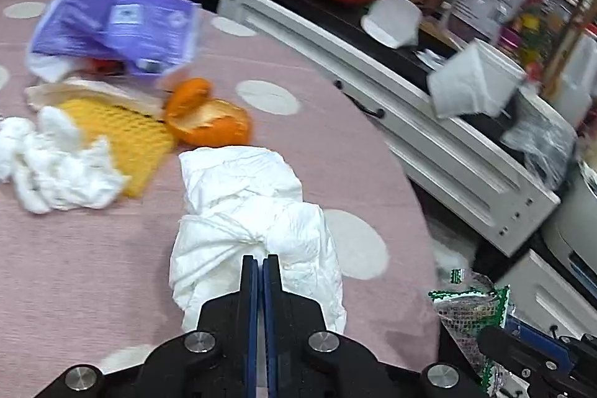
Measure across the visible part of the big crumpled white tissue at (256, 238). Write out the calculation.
Real size ≈ 6.2 cm
Endpoints: (175, 237), (333, 239)
Apparent size = √((333 - 175)² + (239 - 237)²) = 158 px
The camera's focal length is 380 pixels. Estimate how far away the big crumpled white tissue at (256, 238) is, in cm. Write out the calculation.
Depth = focal length · real size / apparent size = 380 · 6.2 / 158 = 14.9 cm
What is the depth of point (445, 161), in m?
0.59
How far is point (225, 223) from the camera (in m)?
0.14
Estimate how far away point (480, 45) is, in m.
0.50
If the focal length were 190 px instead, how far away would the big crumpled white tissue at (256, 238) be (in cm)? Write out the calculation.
Depth = focal length · real size / apparent size = 190 · 6.2 / 158 = 7.5 cm
